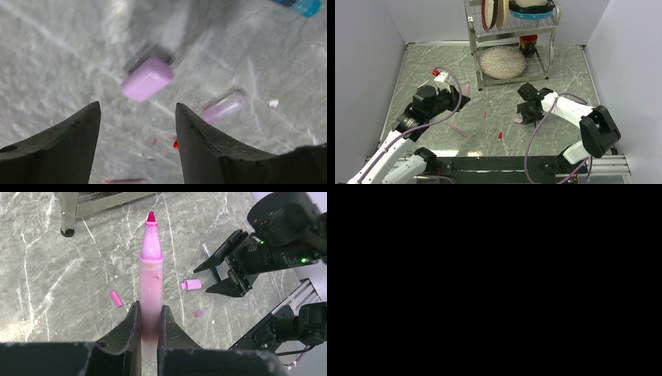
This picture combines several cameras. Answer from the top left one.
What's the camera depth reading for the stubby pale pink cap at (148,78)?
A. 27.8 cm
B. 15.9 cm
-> B
